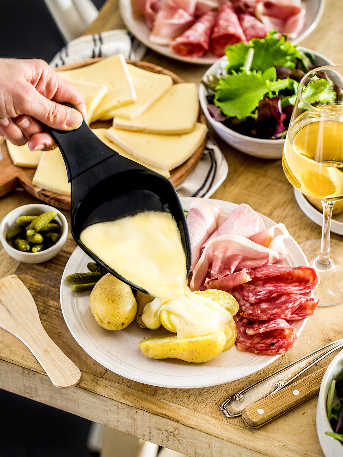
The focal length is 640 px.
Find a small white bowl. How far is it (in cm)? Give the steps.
Pixel: (243, 139)
Opposite edges: (223, 140), (324, 56)
Size in the image = √((324 - 223)² + (140 - 56)²) = 131 px
Real size ≈ 15.9 cm
Distance = focal length × real size / size in the image = 640 × 15.9 / 131 = 77.7 cm
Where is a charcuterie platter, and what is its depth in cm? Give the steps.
Pixel: (130, 337)
Opposite edges: (73, 335), (302, 329)
Size in the image = √((302 - 73)² + (335 - 329)²) = 229 px
Real size ≈ 21.7 cm
Distance = focal length × real size / size in the image = 640 × 21.7 / 229 = 60.6 cm
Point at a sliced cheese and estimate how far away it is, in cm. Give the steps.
Pixel: (160, 145)
Opposite edges: (106, 136), (199, 146)
Size in the image = √((199 - 106)² + (146 - 136)²) = 94 px
Real size ≈ 11.6 cm
Distance = focal length × real size / size in the image = 640 × 11.6 / 94 = 79.0 cm
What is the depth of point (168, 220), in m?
0.632
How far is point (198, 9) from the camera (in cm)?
94.2
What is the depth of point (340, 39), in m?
0.945
